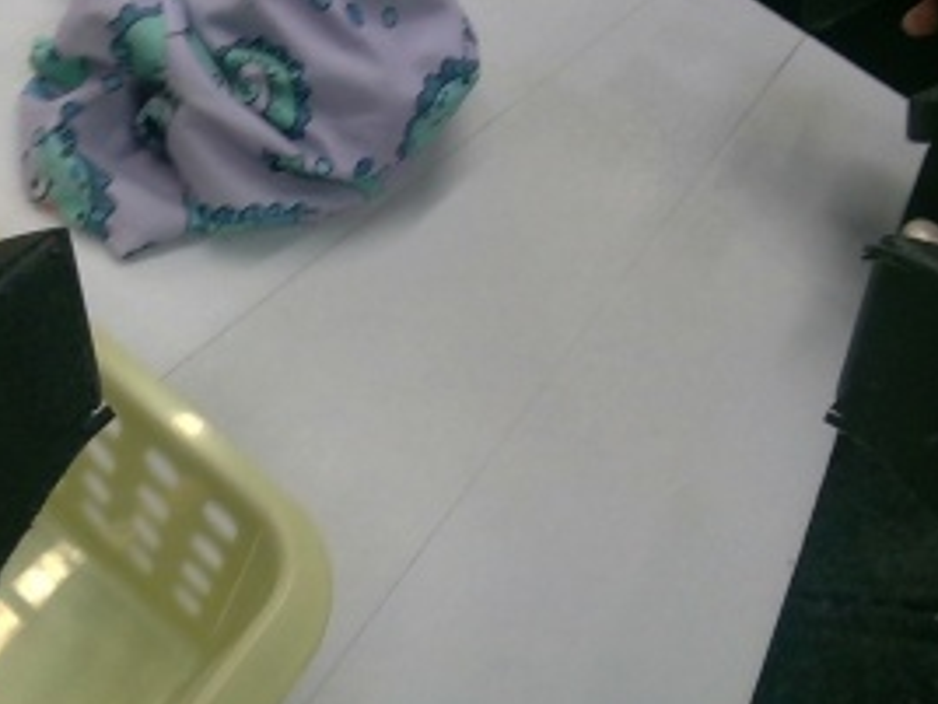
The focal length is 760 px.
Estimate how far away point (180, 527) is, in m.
0.15
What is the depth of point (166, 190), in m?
0.26
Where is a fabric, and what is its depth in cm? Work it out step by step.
Location: (260, 57)
Edges: (29, 82), (474, 82)
Apparent span = 474 - 29 = 445 px
True span: about 15.4 cm
Distance = focal length * true span / apparent span = 760 * 15.4 / 445 = 26.3 cm
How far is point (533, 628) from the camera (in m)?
0.22
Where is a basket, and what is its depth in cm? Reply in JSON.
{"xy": [141, 635], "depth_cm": 18.8}
